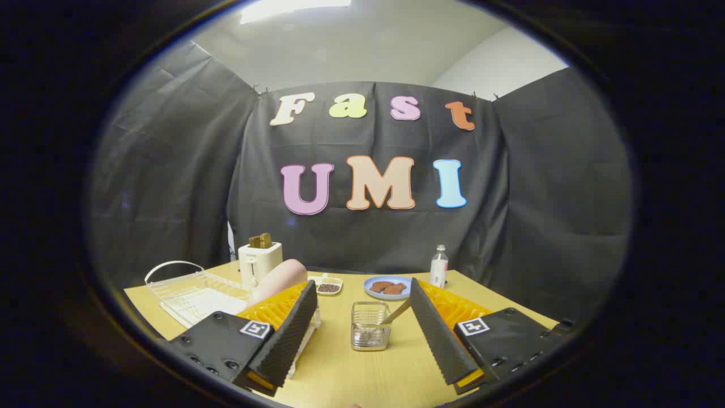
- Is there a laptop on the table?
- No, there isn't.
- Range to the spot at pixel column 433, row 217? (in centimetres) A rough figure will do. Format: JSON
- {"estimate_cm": 99}
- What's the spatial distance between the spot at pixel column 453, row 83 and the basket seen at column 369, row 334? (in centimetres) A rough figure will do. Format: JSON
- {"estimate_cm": 226}
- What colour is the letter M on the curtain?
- The letter M is a peachy orange colour.
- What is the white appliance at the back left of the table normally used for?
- It is a toaster, normally used for toasting slices of bread.
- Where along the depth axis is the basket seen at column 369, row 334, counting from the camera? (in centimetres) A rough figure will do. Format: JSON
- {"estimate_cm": 26}
